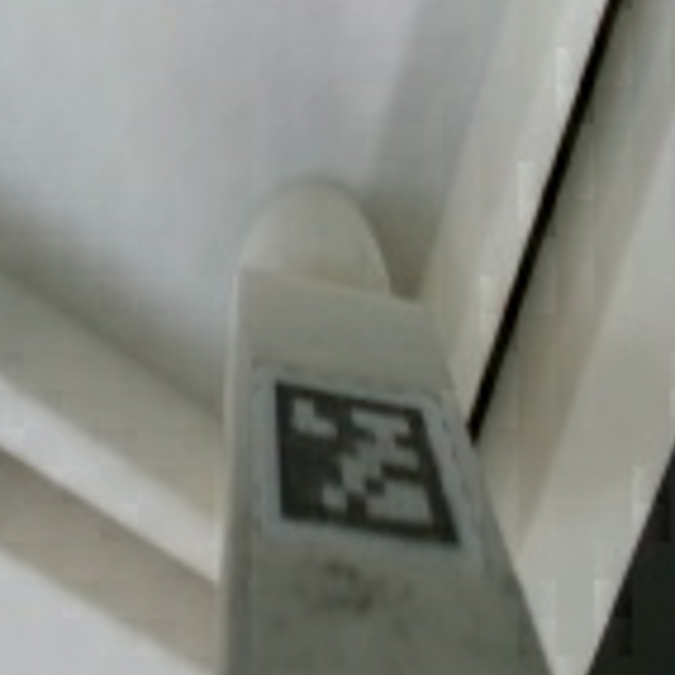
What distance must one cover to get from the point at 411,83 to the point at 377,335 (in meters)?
0.05

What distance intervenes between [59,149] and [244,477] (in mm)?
79

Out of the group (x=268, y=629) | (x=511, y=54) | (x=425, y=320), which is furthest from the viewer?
(x=511, y=54)

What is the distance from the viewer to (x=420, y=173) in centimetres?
14.8

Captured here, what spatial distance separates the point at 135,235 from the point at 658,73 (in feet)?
0.31

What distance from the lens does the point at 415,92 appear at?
14.5cm

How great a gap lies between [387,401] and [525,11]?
61 millimetres

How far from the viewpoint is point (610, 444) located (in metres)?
0.13

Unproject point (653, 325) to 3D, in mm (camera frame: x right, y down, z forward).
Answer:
(55, -1, 130)

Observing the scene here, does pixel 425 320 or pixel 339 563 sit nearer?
pixel 339 563

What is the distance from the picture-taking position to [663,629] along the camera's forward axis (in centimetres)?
17.7

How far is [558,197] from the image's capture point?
14.2cm

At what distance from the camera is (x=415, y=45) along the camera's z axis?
14.4 cm

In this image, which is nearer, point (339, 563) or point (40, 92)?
point (339, 563)

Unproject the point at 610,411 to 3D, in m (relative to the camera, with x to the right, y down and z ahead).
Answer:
(0.048, 0.007, 0.132)

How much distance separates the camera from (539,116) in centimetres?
12.0

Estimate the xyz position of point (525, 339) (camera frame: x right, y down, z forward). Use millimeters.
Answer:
(35, 0, 140)

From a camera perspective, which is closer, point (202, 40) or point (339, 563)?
point (339, 563)

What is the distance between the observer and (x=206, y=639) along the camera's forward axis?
13.7cm

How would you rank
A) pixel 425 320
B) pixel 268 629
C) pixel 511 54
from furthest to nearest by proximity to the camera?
pixel 511 54 → pixel 425 320 → pixel 268 629

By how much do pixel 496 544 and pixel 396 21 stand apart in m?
0.08

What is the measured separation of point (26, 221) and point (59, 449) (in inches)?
1.25

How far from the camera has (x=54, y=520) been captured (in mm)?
135
